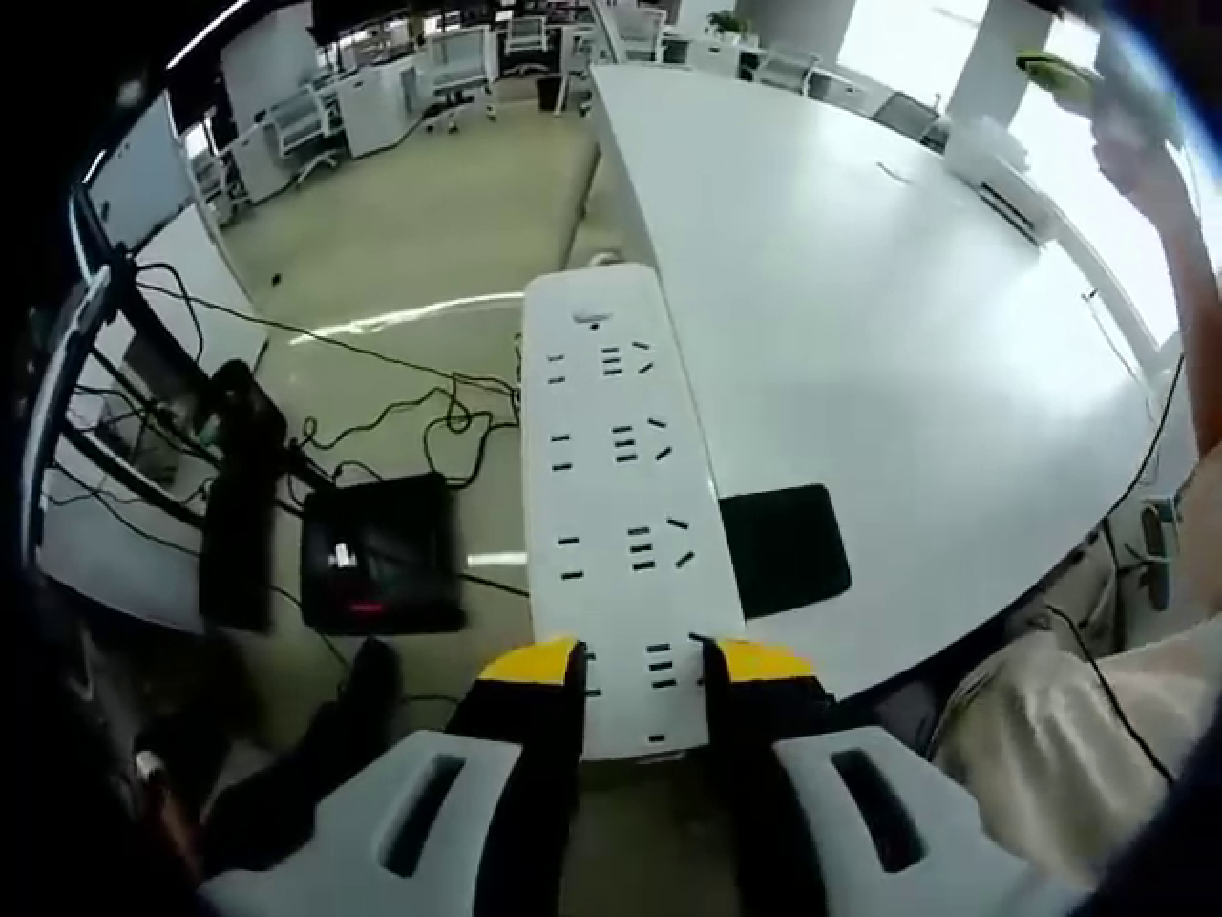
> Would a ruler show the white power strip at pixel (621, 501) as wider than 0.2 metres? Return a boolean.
False
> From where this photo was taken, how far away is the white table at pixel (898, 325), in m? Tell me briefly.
0.233 metres or so.
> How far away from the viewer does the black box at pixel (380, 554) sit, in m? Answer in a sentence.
I'd estimate 0.772 metres.
